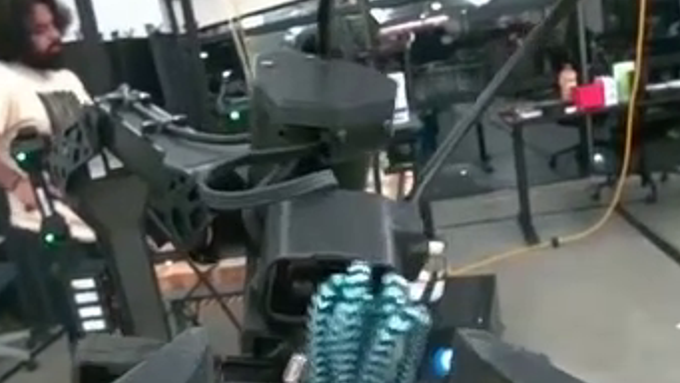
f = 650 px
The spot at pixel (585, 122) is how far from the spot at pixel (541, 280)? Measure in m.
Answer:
About 1.2 meters.
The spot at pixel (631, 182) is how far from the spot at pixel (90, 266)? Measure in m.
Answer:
About 4.2 meters.
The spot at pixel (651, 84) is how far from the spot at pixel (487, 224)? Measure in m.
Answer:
About 1.4 meters.
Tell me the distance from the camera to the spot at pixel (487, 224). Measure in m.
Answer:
About 5.0 meters.
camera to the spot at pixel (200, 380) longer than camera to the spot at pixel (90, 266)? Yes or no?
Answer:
No.
